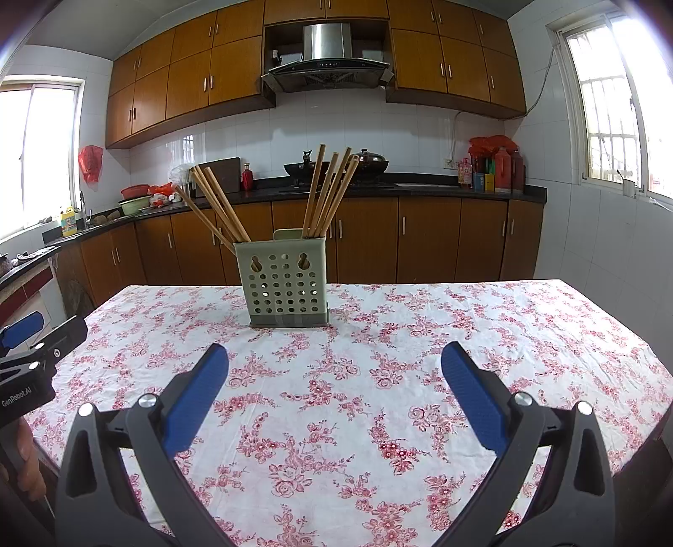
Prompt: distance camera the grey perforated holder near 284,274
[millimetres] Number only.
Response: 360

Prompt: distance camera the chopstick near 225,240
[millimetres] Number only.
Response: 350

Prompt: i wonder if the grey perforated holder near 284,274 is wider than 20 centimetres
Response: No

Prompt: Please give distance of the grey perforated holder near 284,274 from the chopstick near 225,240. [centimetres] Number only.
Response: 10.1

